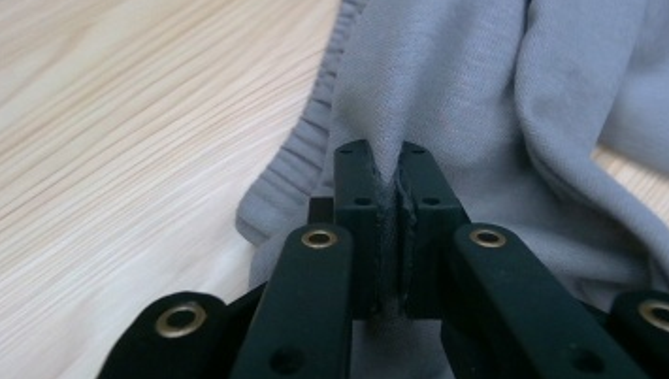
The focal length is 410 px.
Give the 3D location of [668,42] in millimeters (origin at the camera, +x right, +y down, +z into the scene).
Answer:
(134, -59, 157)

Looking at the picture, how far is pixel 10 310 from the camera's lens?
0.123m

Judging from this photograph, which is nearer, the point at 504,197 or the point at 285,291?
the point at 285,291

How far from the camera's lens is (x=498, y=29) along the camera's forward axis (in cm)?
14.3

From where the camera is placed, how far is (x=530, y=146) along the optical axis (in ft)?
0.423

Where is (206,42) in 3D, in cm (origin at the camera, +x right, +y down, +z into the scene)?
(-5.1, -5.9, 16.3)

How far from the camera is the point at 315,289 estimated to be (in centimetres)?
6.5

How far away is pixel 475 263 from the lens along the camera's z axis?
69 millimetres

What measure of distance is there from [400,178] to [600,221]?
0.069 metres

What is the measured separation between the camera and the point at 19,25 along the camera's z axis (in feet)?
0.554

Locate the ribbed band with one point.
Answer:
(315, 121)

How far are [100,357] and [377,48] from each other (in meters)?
0.122

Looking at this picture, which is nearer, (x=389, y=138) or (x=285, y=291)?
(x=285, y=291)

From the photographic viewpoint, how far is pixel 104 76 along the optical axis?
6.19 inches

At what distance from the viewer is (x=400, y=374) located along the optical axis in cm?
9.6

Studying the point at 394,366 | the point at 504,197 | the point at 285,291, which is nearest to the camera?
the point at 285,291

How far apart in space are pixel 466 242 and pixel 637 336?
0.094 ft
